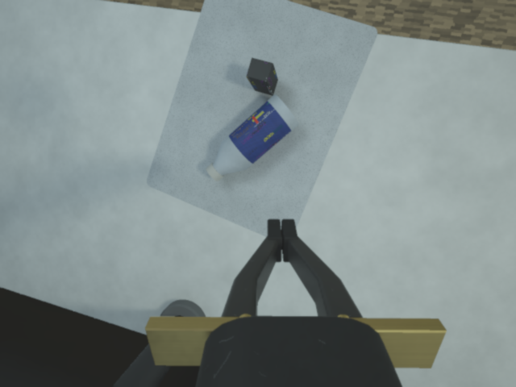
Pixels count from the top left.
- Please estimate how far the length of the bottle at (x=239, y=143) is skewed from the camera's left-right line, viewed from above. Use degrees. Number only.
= 39
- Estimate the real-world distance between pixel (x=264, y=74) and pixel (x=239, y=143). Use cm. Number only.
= 10.4
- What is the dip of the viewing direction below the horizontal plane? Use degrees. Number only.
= 79
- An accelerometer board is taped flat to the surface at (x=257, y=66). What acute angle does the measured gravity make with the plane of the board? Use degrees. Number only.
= 90
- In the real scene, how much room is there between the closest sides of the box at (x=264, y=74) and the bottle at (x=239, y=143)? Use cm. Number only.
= 0.9
